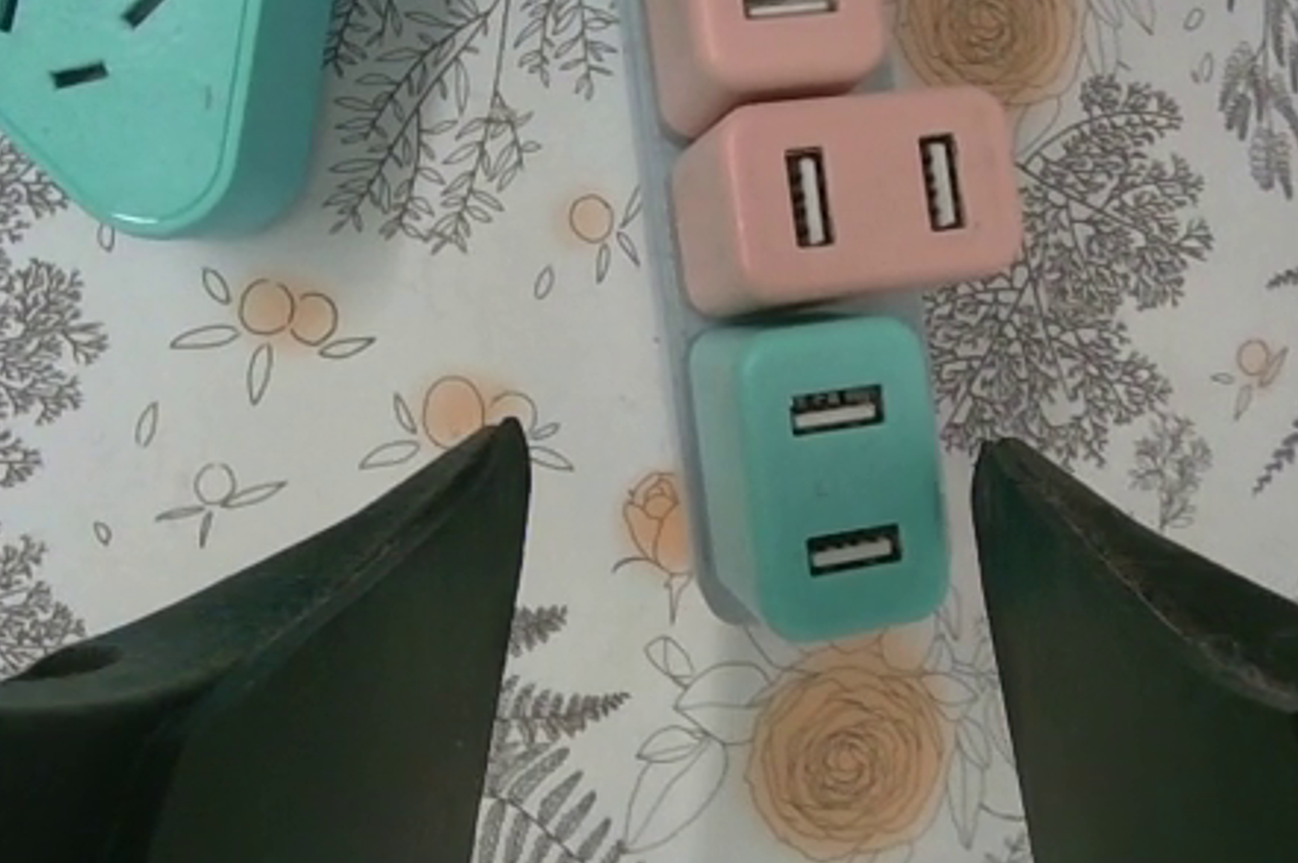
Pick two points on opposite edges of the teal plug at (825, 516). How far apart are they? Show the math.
Real size ≈ 4.0 cm
Edges: (802, 322), (840, 637)
Size in the image = √((840 − 802)² + (637 − 322)²) = 317 px
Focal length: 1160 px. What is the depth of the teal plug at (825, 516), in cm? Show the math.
Distance from the camera = focal length × real size ÷ size in the image = 1160 × 4.0 ÷ 317 = 14.6 cm
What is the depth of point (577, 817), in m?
0.210
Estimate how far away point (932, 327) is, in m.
0.227
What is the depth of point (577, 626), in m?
0.211
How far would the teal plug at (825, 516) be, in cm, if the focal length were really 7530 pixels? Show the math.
Distance from the camera = focal length × real size ÷ size in the image = 7530 × 4.0 ÷ 317 = 95.0 cm
